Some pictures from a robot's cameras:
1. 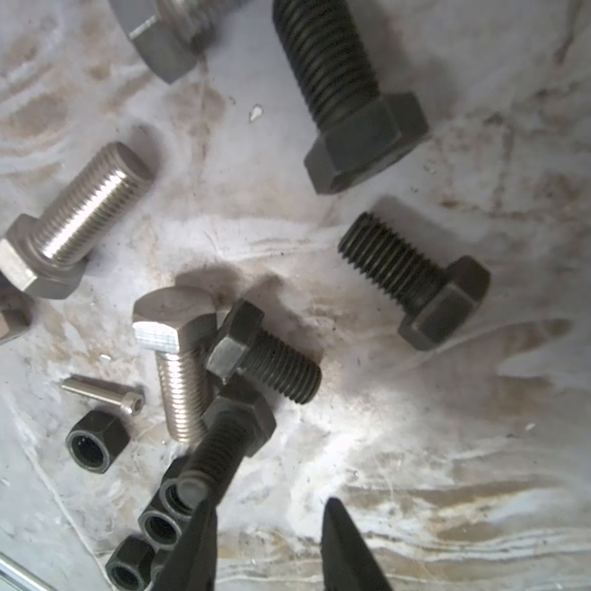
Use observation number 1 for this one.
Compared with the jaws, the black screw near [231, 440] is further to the left in the image.
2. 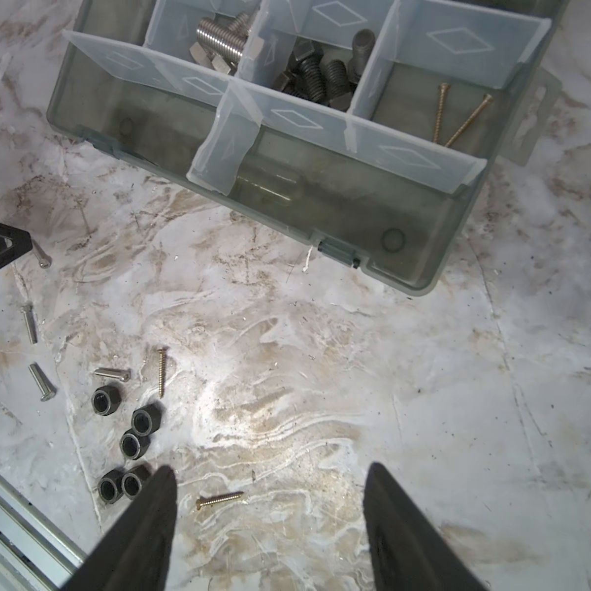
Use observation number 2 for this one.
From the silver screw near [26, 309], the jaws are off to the right as seen in the photo.
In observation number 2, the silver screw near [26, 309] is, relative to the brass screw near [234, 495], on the left.
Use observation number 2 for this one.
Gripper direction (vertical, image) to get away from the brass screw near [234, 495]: up.
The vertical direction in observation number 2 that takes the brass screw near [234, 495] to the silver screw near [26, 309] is up.
